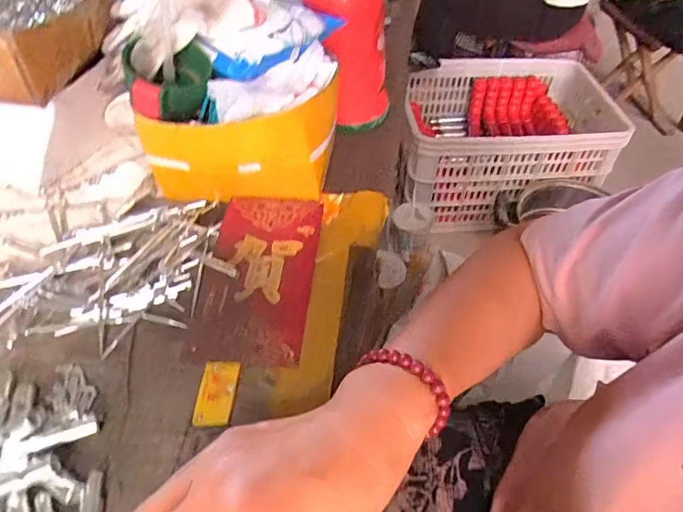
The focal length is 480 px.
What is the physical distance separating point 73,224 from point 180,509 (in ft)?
1.099

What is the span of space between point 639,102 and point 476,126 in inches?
25.84

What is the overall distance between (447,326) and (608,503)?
5.33 inches

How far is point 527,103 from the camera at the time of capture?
1.314m

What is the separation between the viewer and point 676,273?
0.798 ft

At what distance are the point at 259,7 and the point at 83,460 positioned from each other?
37.9 centimetres

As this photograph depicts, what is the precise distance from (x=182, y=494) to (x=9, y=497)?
0.481 ft

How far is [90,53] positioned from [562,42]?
140.0 cm

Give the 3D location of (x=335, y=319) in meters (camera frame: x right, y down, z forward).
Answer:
(-0.004, 0.049, 0.376)

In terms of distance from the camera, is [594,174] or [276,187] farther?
[594,174]

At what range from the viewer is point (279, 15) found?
1.430 ft

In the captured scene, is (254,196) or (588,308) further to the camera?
(254,196)

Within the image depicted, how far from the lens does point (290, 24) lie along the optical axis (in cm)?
42.0

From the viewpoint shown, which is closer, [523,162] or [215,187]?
[215,187]

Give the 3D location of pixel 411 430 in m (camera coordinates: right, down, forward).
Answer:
(0.037, 0.092, 0.252)

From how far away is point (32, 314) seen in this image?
0.393 meters

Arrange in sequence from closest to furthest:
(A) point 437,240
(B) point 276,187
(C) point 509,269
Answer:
(C) point 509,269
(B) point 276,187
(A) point 437,240

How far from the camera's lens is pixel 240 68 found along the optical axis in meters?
0.401

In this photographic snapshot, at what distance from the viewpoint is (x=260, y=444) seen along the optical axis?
9.44 inches

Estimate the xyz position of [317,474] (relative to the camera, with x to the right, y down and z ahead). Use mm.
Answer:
(-10, 99, 221)

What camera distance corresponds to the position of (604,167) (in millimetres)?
1140

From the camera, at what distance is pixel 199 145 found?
1.357 ft

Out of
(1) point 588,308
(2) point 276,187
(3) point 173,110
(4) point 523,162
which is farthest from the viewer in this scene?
(4) point 523,162
